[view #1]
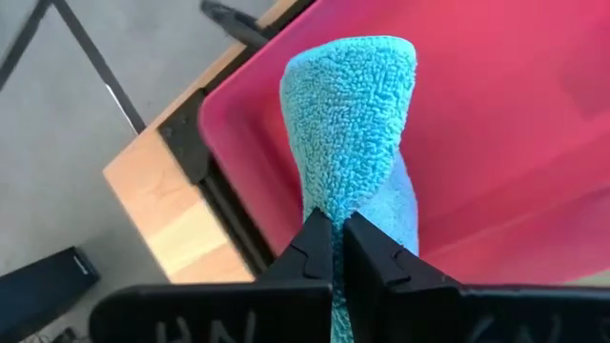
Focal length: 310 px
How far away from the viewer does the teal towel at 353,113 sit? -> That's 102 millimeters.
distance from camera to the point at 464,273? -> About 218 millimeters.
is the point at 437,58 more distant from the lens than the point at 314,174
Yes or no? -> yes
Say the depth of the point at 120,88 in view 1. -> 1321 millimeters.
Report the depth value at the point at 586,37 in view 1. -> 176 millimeters from the camera.
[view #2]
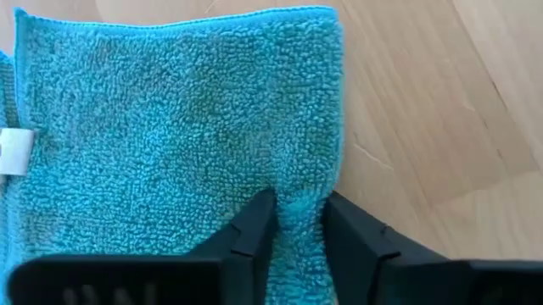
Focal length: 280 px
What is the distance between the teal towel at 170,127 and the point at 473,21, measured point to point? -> Approximately 122 millimeters.
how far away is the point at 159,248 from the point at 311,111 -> Around 82 millimeters.
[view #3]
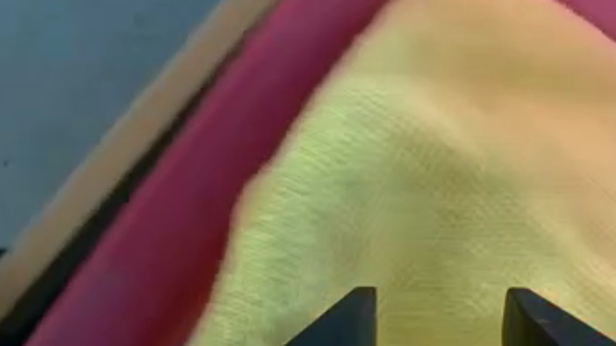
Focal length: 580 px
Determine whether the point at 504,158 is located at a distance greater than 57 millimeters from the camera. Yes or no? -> yes
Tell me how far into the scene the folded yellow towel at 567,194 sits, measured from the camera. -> It's roughly 131 millimeters from the lens.
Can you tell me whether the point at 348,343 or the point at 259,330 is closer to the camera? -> Should be the point at 348,343.
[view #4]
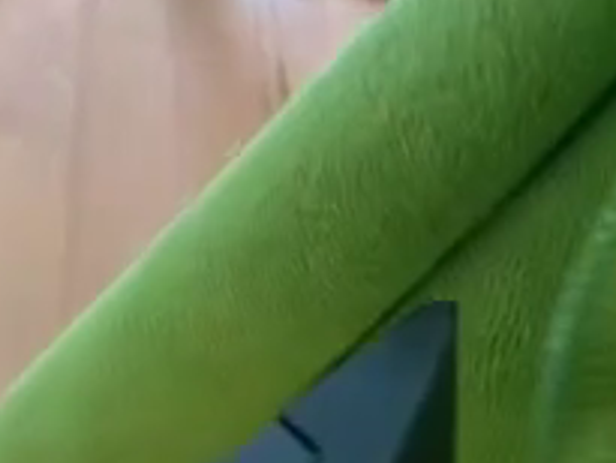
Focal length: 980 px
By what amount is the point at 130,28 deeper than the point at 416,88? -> It's 410 millimeters farther away.
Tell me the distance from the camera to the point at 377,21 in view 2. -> Looks like 104 millimeters.
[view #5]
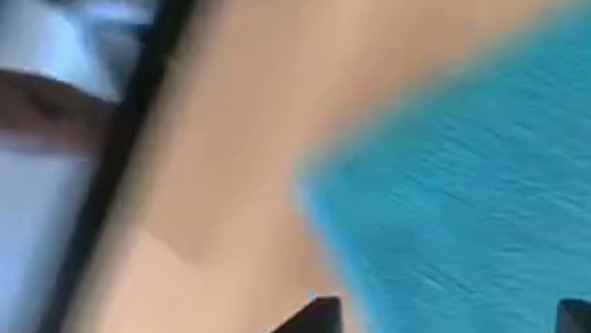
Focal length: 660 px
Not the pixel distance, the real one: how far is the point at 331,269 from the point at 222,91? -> My estimate is 72 millimeters.
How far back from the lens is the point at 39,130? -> The depth is 266 millimeters.
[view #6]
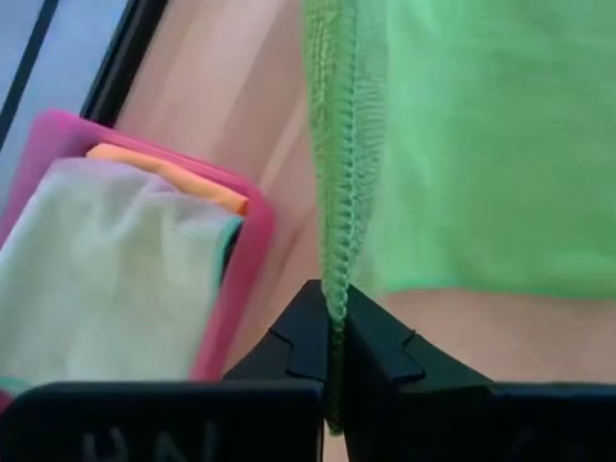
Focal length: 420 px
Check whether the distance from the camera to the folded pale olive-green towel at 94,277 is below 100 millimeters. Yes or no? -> no
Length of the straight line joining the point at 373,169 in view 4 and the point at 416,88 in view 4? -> 11 millimeters
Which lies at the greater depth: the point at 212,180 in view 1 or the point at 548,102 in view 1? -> It would be the point at 212,180 in view 1.
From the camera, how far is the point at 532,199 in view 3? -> Its depth is about 131 millimeters.
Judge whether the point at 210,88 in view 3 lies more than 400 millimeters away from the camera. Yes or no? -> no
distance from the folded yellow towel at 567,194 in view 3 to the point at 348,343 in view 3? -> Close to 79 millimeters.
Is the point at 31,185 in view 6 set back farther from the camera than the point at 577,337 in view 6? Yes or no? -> yes
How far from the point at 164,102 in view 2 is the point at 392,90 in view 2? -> My estimate is 90 millimeters.
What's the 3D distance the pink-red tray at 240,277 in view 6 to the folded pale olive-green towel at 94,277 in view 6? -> 103 millimeters or so.
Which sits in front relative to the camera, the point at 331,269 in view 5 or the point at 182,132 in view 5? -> Looks like the point at 331,269 in view 5.
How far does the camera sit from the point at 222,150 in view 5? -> The depth is 219 millimeters.
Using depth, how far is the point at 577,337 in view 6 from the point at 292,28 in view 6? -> Approximately 284 millimeters.
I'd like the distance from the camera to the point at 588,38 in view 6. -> Looks like 257 millimeters.
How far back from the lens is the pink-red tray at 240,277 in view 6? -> The depth is 275 millimeters.
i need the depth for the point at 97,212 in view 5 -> About 249 millimeters.
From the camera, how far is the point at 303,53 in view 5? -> It's roughly 205 millimeters from the lens.
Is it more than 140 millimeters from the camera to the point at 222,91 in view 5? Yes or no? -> yes
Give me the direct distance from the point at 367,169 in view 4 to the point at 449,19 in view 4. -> approx 20 millimeters
